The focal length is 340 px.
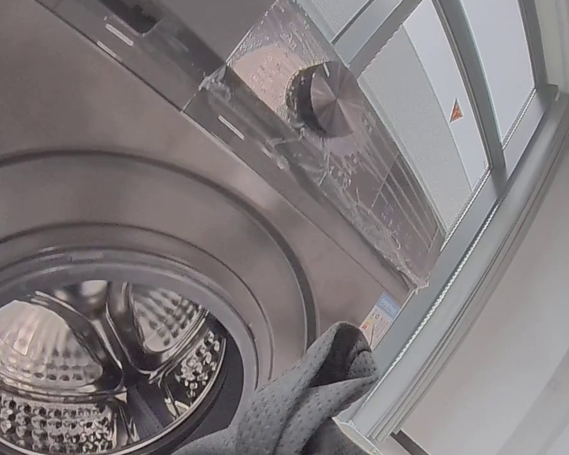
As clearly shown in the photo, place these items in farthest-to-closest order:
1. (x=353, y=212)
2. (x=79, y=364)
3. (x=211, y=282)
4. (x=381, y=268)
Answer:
(x=79, y=364) → (x=381, y=268) → (x=353, y=212) → (x=211, y=282)

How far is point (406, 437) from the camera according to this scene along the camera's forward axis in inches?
81.09

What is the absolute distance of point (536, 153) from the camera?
2026 millimetres

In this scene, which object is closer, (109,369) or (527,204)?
(109,369)

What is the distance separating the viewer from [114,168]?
0.666 feet

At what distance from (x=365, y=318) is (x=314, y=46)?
0.300m

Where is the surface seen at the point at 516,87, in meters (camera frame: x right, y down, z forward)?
(1.549, -1.010, 1.951)

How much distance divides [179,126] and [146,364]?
53.8cm

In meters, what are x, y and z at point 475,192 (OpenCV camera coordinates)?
(1.284, -0.272, 2.093)

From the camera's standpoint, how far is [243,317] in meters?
0.295

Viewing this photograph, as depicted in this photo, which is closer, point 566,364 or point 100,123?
point 100,123

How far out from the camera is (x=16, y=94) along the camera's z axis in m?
0.154

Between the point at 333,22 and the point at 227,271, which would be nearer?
the point at 227,271

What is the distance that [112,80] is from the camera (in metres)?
0.180

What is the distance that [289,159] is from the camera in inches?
10.18

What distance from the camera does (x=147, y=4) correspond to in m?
0.171

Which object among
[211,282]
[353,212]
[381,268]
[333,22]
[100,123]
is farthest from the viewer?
[333,22]

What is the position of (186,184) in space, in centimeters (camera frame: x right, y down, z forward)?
(-6.9, -3.1, 23.4)

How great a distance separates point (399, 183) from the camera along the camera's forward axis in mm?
347

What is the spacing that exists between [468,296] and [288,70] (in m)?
2.096

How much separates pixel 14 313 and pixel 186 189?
42.5cm

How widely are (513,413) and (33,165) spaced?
2654 millimetres

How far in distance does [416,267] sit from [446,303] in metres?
1.831
